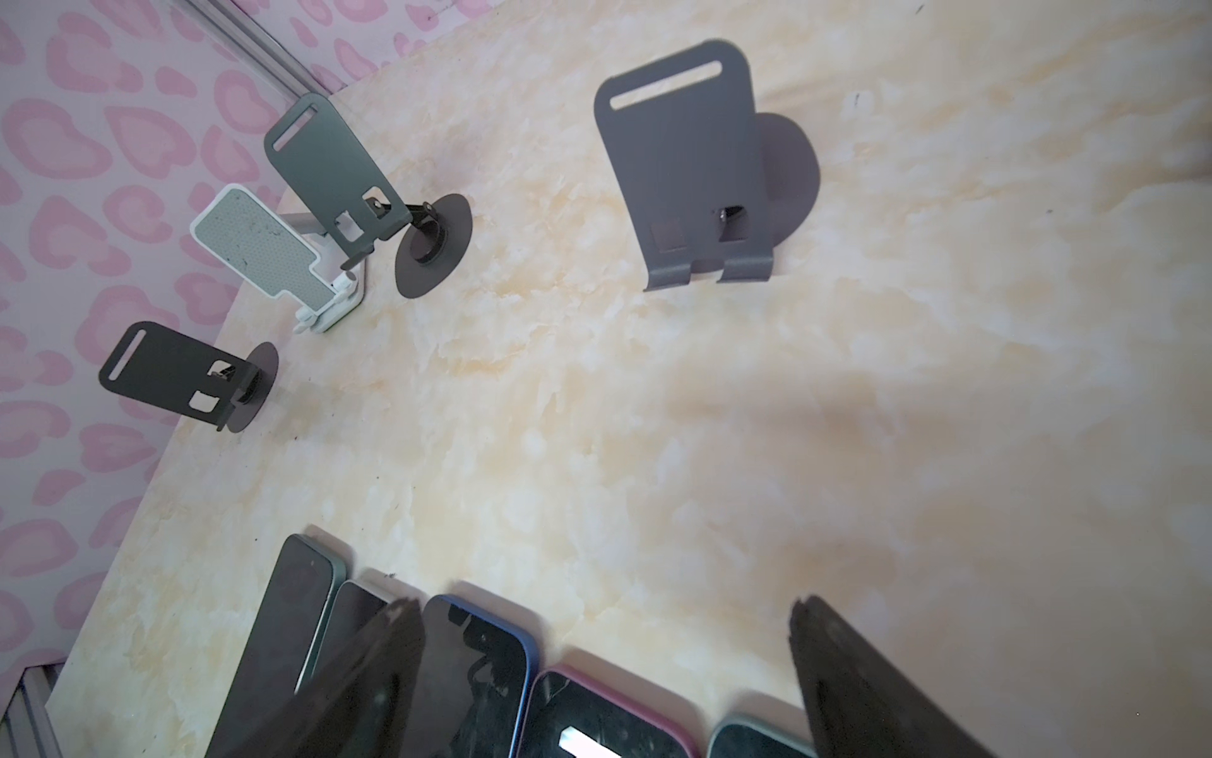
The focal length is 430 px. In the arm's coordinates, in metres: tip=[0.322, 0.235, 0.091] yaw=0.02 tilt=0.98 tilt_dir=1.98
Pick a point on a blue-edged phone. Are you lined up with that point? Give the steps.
Blue-edged phone: pixel (477, 672)
Going straight down, the gripper lands at: (706, 604)
Gap right in the picture ≈ -0.103 m
Gap up in the picture ≈ -0.027 m
Picture right, in the arm's axes = (cos(yaw), sin(yaw)) = (cos(0.02), sin(0.02)) = (1.000, 0.020)
Picture up, in the arm's axes = (-sin(yaw), cos(yaw)) = (-0.020, 1.000)
Move = gap right × picture right + gap up × picture up = -0.103 × (1.000, 0.020) + (-0.027) × (-0.020, 1.000) = (-0.102, -0.029) m
Target = tip + move = (0.322, 0.235) + (-0.102, -0.029) = (0.220, 0.206) m
Length of the move = √((-0.102)² + (-0.029)²) = 0.106 m
Lined up (within 0.02 m)? 0.106 ≥ 0.02, so no
